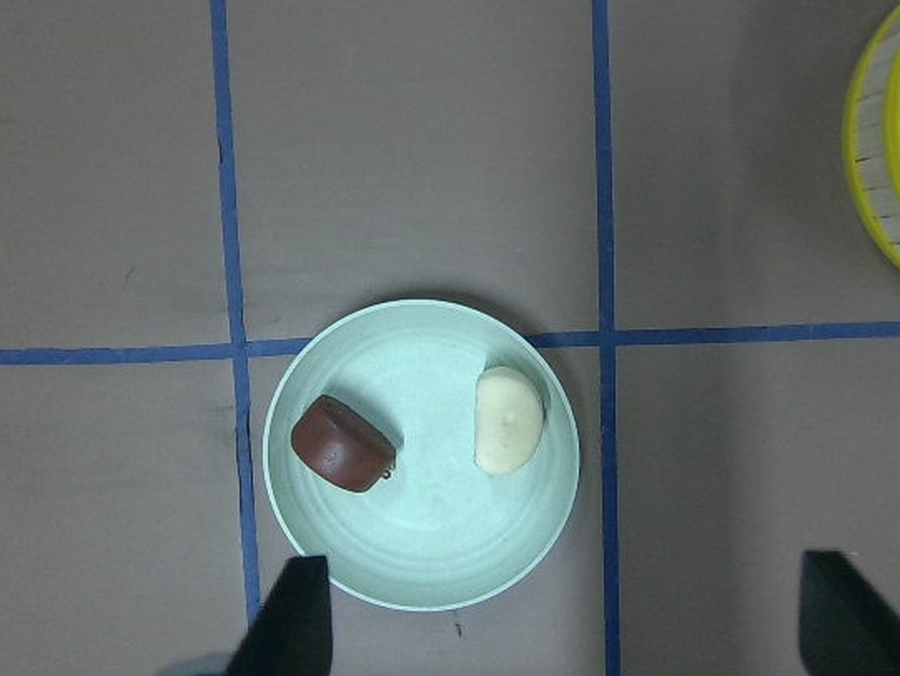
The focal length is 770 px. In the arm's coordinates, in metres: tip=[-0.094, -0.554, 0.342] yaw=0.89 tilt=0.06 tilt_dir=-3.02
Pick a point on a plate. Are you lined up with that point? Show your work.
Plate: pixel (430, 551)
Going straight down, the gripper lands at: (540, 347)
Offset right in the picture ~ -0.075 m
Offset up in the picture ~ -0.136 m
Picture right, in the arm's axes = (cos(yaw), sin(yaw)) = (cos(0.89), sin(0.89)) = (0.629, 0.777)
Picture up, in the arm's axes = (-sin(yaw), cos(yaw)) = (-0.777, 0.629)
Move = offset right * picture right + offset up * picture up = -0.075 * (0.629, 0.777) + (-0.136) * (-0.777, 0.629) = (0.058, -0.144) m
Target = tip + move = (-0.094, -0.554) + (0.058, -0.144) = (-0.036, -0.698) m
Length of the move = sqrt(0.058**2 + (-0.144)**2) = 0.155 m
Lined up (within 0.02 m)? 0.155 >= 0.02, so no
